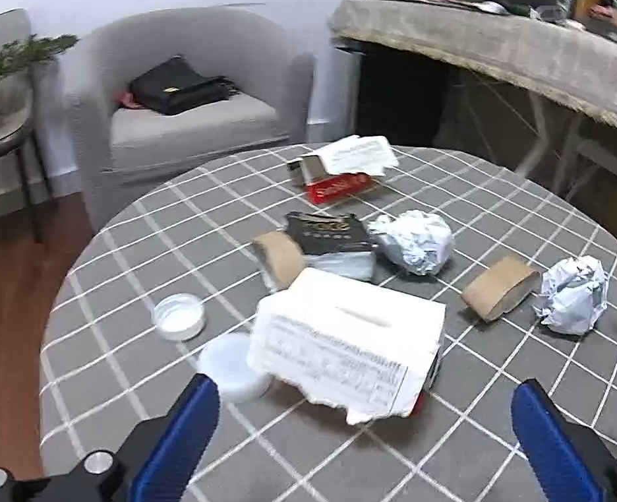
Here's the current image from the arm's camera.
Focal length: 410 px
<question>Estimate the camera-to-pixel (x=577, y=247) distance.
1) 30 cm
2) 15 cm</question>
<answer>1</answer>
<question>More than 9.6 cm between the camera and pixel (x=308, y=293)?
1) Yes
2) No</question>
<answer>1</answer>
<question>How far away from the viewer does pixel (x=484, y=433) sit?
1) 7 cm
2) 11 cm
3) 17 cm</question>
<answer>3</answer>
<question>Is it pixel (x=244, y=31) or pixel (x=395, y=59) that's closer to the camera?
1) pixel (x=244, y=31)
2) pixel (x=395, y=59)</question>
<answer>1</answer>
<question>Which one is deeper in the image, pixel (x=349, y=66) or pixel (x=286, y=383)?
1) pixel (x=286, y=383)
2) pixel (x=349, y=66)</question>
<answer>2</answer>
